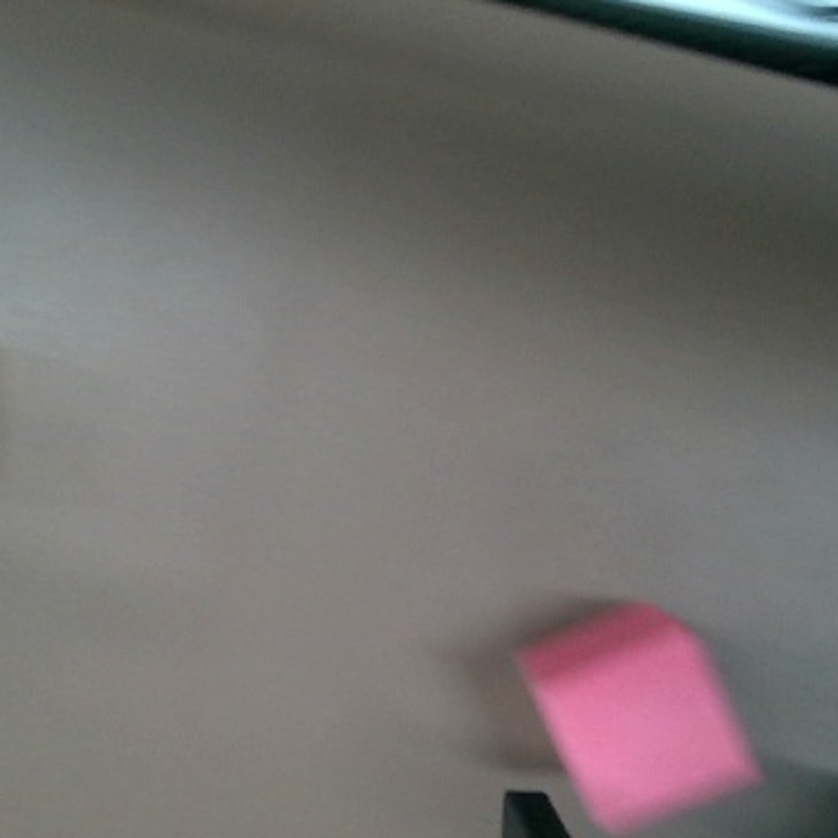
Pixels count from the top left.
Input: If I'm looking through this camera, how far away is the pink cube @ 637,715?
A: 32.2 cm
B: 61.9 cm
Output: A
Input: How wide should I open the fingers to get around the pink cube @ 637,715?
A: 10.2 cm
B: 6.5 cm
Output: B
